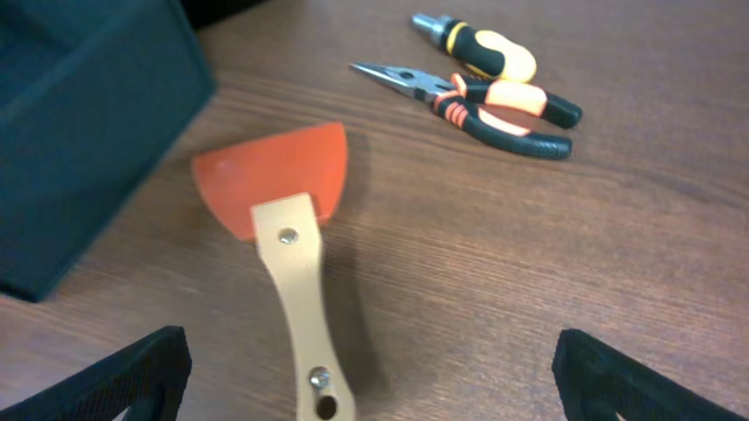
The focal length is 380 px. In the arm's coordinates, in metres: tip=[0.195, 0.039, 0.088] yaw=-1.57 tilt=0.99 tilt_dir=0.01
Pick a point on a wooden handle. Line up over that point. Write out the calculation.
Wooden handle: pixel (289, 241)
Where the gripper would land: (374, 395)
Error right in the image ≈ -0.046 m
Error up in the image ≈ 0.075 m
Image right, in the arm's axes = (cos(yaw), sin(yaw)) = (cos(-1.57), sin(-1.57)) = (0.001, -1.000)
Image up, in the arm's axes = (-sin(yaw), cos(yaw)) = (1.000, 0.001)
Move = error right × image right + error up × image up = -0.046 × (0.001, -1.000) + 0.075 × (1.000, 0.001) = (0.075, 0.046) m
Target = tip + move = (0.195, 0.039) + (0.075, 0.046) = (0.270, 0.085) m
Distance to move = √(0.075² + 0.046²) = 0.088 m
Lined up to begin with (within 0.02 m)? 0.088 ≥ 0.02, so no
